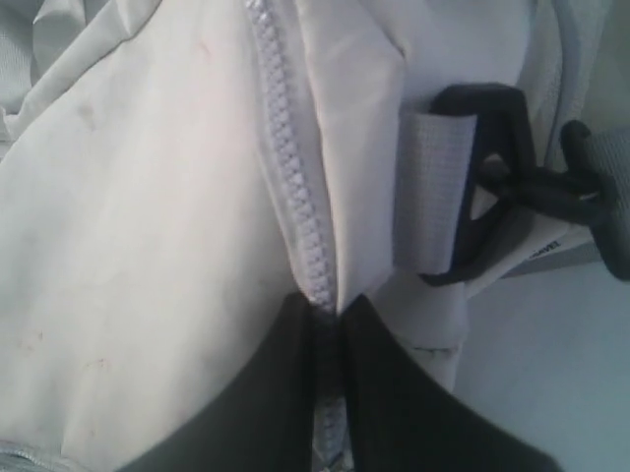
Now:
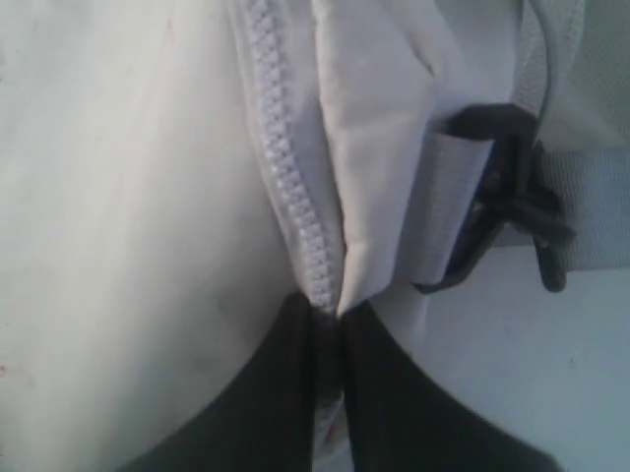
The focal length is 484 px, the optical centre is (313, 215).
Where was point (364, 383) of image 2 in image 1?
on the gripper
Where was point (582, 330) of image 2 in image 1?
out of view
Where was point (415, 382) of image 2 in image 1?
on the gripper
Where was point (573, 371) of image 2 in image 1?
out of view
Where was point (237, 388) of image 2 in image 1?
on the gripper
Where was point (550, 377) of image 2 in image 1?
out of view
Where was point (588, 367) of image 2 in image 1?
out of view
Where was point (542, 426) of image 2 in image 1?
out of view
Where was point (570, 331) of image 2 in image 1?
out of view
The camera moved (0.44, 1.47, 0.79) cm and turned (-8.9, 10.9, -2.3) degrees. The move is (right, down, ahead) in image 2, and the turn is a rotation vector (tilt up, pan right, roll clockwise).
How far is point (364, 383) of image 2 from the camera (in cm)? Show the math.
Match in image 1: it moves with the camera, so can't triangulate
Depth by eye ≈ 8.0 cm
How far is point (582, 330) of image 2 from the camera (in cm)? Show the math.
Match in image 1: out of view, so can't triangulate
Depth by eye ≈ 21.6 cm
